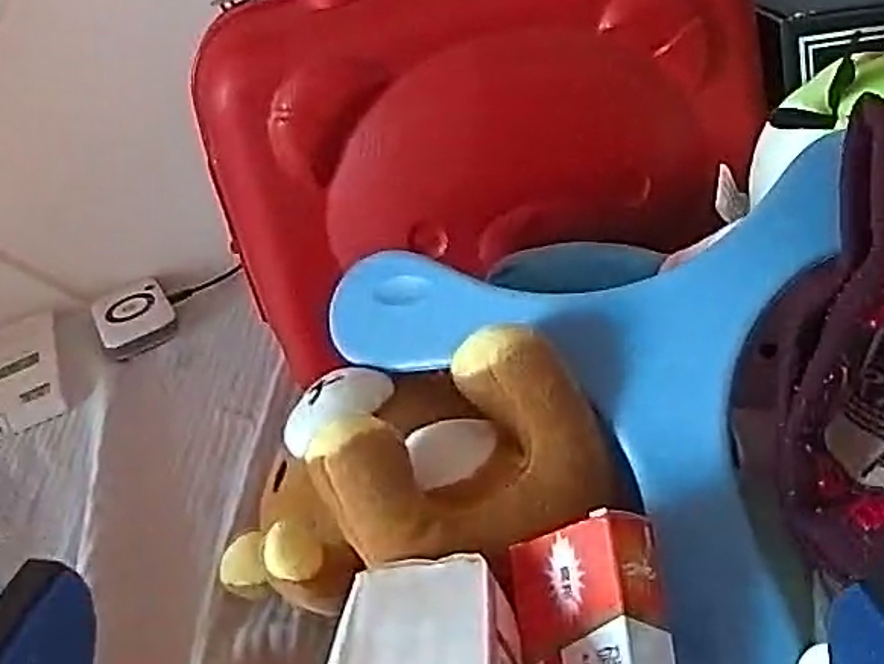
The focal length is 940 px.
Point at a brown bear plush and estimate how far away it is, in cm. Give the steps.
Pixel: (477, 458)
Edges: (259, 517), (592, 410)
Apparent size = sqrt((592 - 259)**2 + (517 - 410)**2) = 350 px
Actual size ~ 12.4 cm
Distance = focal length * actual size / apparent size = 940 * 12.4 / 350 = 33.3 cm
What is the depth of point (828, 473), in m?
0.274
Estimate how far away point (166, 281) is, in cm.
73.9
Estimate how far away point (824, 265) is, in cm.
31.1
